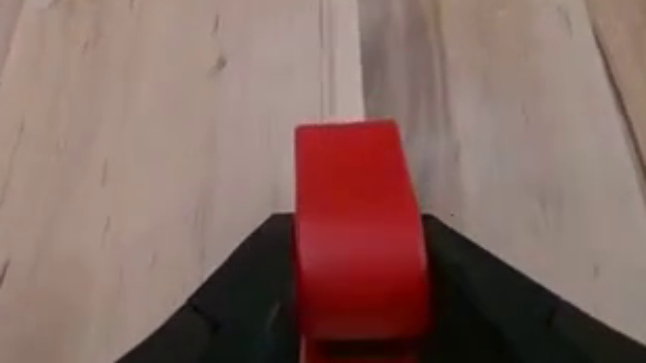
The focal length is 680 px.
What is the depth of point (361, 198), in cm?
9.5
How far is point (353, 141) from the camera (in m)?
0.107
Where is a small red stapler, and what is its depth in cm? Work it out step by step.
Pixel: (361, 240)
Opposite edges: (297, 253), (425, 248)
Apparent span = sqrt((425 - 297)^2 + (253 - 248)^2) = 128 px
Actual span ≈ 1.7 cm
Distance from the camera = focal length * actual span / apparent span = 680 * 1.7 / 128 = 9.0 cm
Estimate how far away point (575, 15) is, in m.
0.131
